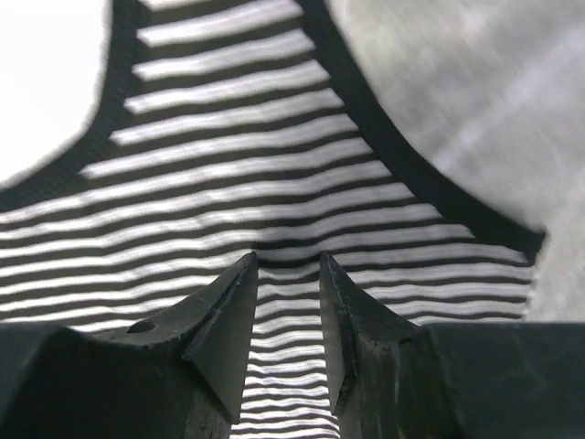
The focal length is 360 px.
Q1. Guess how far the spot at pixel (x=348, y=341) is from the lens. Use centimeters.
A1. 7 cm

Q2. Straight-line distance, the spot at pixel (x=400, y=143) to the spot at pixel (x=203, y=162) (centimeters)?
A2. 7 cm

Q3. how far away is the spot at pixel (x=11, y=261) from the camera in this shot
Use centimeters.
A3. 16 cm

Q4. Depth to the spot at pixel (x=288, y=282), please. Use centimeters.
A4. 16 cm

Q5. If I'm looking through this camera, how far away is the spot at pixel (x=441, y=214) (centimeters)?
A5. 14 cm

